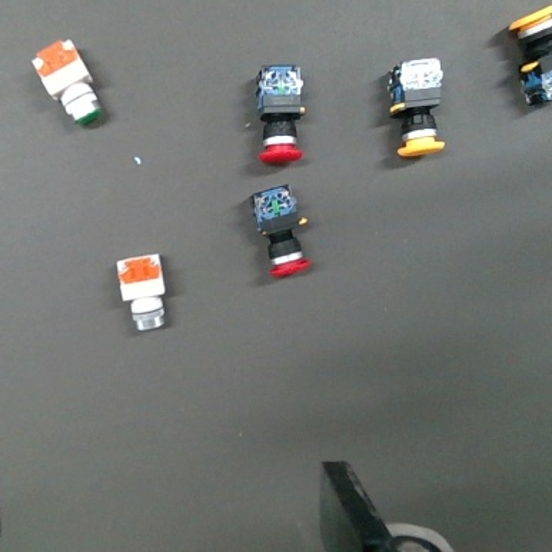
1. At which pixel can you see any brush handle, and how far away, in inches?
Not in frame.
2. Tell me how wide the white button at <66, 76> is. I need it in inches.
Approx. 1.4 in.
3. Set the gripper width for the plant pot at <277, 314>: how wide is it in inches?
No plant pot in this image.
